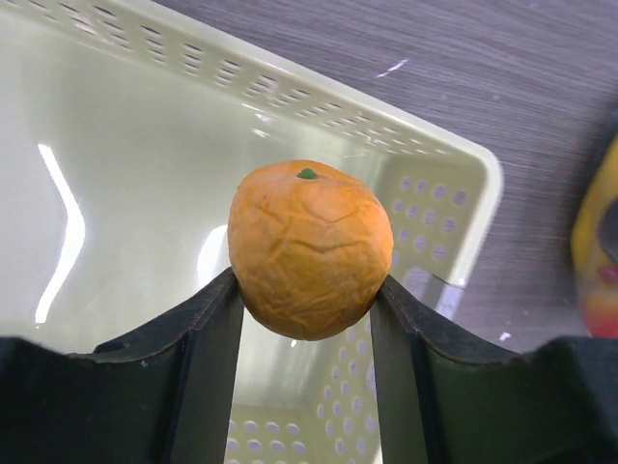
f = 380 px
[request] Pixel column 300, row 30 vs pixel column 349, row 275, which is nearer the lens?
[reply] pixel column 349, row 275
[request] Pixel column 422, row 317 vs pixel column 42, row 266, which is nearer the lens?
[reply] pixel column 422, row 317
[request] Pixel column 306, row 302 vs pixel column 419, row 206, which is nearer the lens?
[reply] pixel column 306, row 302
